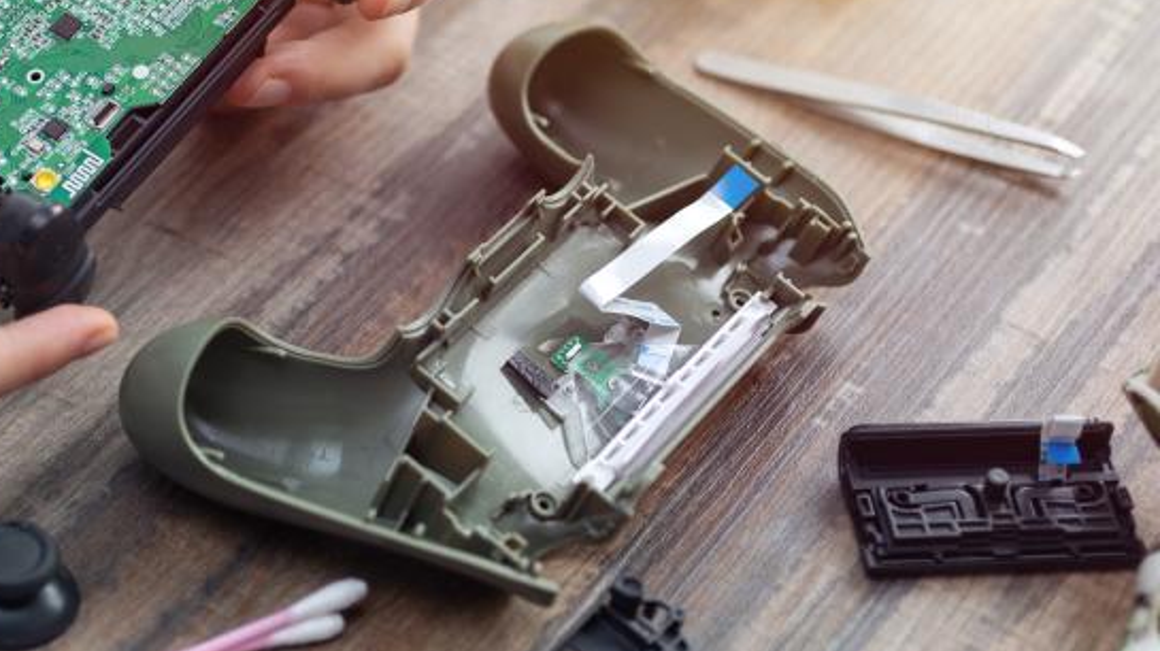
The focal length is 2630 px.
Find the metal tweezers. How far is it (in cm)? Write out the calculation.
Location: (907, 115)
Edges: (694, 60), (1078, 167)
Size in the image = sqrt((1078 - 694)**2 + (167 - 60)**2) = 399 px
True size ~ 9.0 cm
Distance = focal length * true size / size in the image = 2630 * 9.0 / 399 = 59.3 cm
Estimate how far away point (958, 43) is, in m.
0.622
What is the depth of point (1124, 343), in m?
0.553
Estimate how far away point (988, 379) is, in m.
0.548
